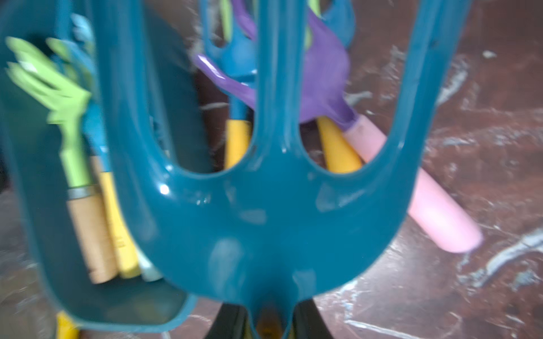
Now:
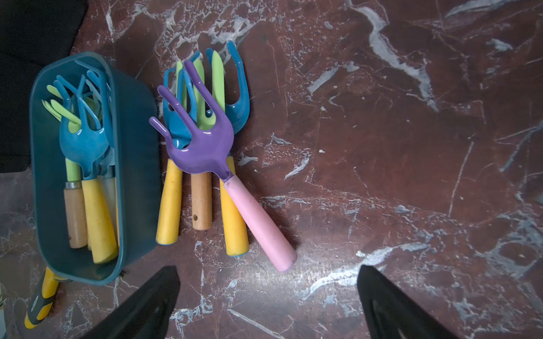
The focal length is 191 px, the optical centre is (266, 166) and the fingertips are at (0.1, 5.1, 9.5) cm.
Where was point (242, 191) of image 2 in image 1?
[383, 137]
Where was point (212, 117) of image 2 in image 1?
[306, 36]
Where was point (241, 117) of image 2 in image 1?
[344, 32]
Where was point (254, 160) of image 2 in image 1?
[366, 96]
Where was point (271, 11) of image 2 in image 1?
out of view
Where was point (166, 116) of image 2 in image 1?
[215, 57]
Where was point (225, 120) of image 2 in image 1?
[331, 34]
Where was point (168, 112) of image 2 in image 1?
[217, 51]
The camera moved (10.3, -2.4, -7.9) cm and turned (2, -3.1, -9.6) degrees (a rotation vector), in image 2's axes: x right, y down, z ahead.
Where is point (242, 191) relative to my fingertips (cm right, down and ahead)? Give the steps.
Same point in image 1: (383, 137)
Lens distortion: small
With the camera's turn undone = (383, 137) rotated by (-2, 3.1, 9.6) degrees = (400, 164)
Parallax in x = 400 − 242 = 158 px
Pixels from centre = 400 − 266 = 134 px
Depth = (focal length × move right − pixels from centre × move ahead) / parallax = (191 × 10.3 − 134 × (-7.9)) / 158 = (1967.3 − (-1058.6)) / 158 = 3025.9 / 158 = 19.2 cm
Right of the camera = (x − centre x) × depth / focal length = (242 − 266) × 19.2 / 191 = -2.4 cm
Down from the camera = (y − centre y) × depth / focal length = (191 − 166) × 19.2 / 191 = 2.5 cm
Offset = (right, down, depth) − fingertips = (-2.4, 2.5, 19.2) − (0.1, 5.1, 9.5) = (-2.5, -2.6, 9.7) cm
If I closed now, would that point be between the fingertips? no
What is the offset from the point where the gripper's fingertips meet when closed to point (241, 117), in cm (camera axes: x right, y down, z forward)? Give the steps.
Same point in image 1: (344, 32)
Lens distortion: small
With the camera's turn undone = (344, 32) rotated by (-2, 3.1, 9.6) degrees = (375, 54)
Parallax in x = 375 − 241 = 134 px
Pixels from centre = 375 − 266 = 109 px
Depth = (focal length × move right − pixels from centre × move ahead) / parallax = (191 × 10.3 − 109 × (-7.9)) / 134 = (1967.3 − (-861.1)) / 134 = 2828.4 / 134 = 21.1 cm
Right of the camera ≈ -2.8 cm
Down from the camera ≈ -5.0 cm
Offset = (right, down, depth) − fingertips = (-2.8, -5.0, 21.1) − (0.1, 5.1, 9.5) = (-2.9, -10.1, 11.6) cm
If I closed now, would that point be between the fingertips? no
